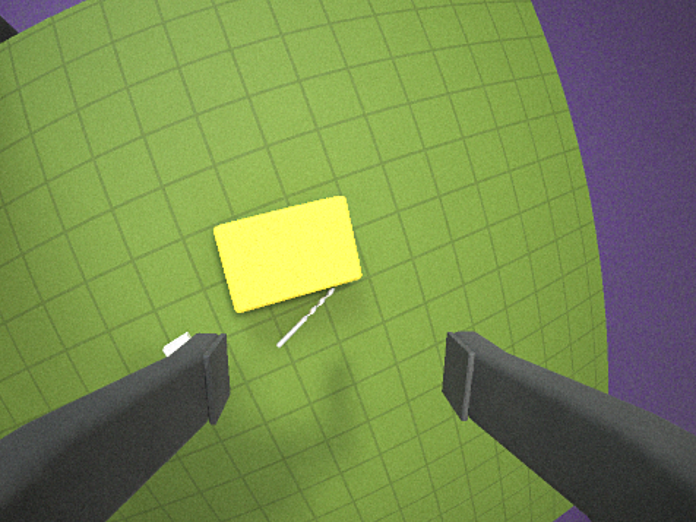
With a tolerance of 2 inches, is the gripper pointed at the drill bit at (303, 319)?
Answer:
Yes
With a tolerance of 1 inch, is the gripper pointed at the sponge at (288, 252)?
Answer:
No
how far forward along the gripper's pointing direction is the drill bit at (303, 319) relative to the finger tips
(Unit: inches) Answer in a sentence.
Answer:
Measured along the approach axis, the fingertips are short of the drill bit at (303, 319) by 6 inches.
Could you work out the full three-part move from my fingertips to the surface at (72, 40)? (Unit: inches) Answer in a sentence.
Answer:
Along the gripper's own axes, the surface at (72, 40) is offset from the fingertips by 7 inches to the left, 7 inches up and 5 inches forward.
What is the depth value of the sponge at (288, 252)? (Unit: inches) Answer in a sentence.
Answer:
The sponge at (288, 252) has a depth from the camera of 10 inches.
